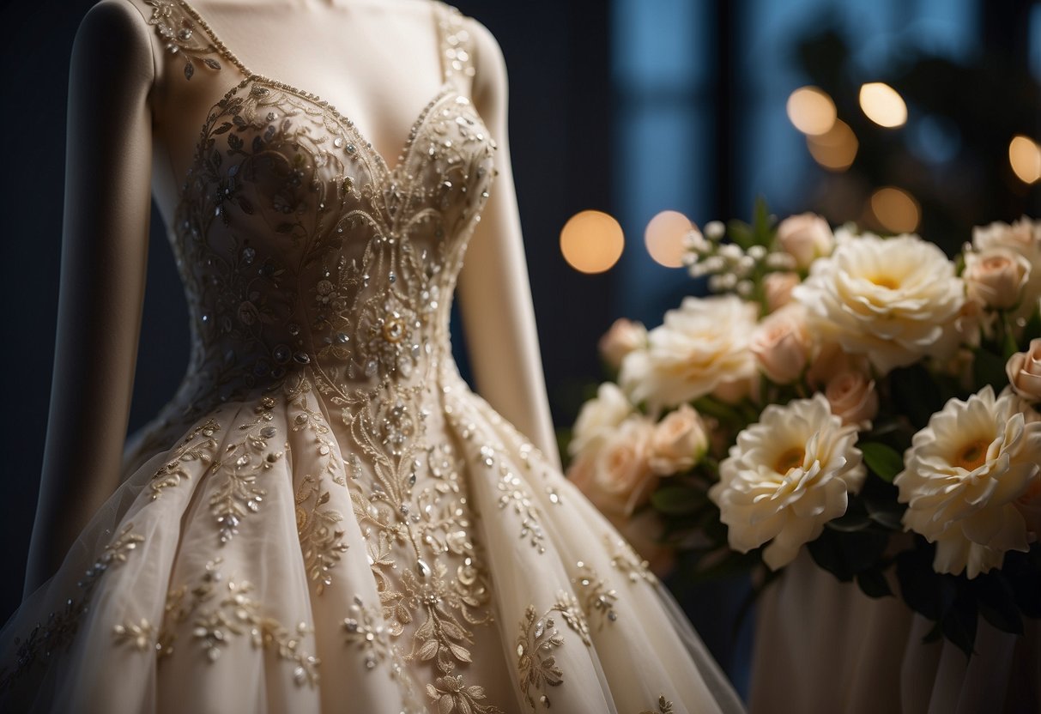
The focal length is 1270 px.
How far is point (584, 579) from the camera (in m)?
0.950
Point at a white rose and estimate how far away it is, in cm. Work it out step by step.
Position in the image: (788, 479)
Opposite edges: (738, 549), (832, 414)
Apparent size = √((832 − 738)² + (549 − 414)²) = 165 px
Physical size ≈ 12.1 cm
Depth = focal length × physical size / apparent size = 1270 × 12.1 / 165 = 93.1 cm
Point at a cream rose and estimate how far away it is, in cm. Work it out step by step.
Position in the image: (884, 299)
Opposite edges: (796, 287), (959, 313)
Apparent size = √((959 − 796)² + (313 − 287)²) = 165 px
Physical size ≈ 12.6 cm
Depth = focal length × physical size / apparent size = 1270 × 12.6 / 165 = 97.0 cm
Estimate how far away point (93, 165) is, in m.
0.903
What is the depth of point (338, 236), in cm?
92.8
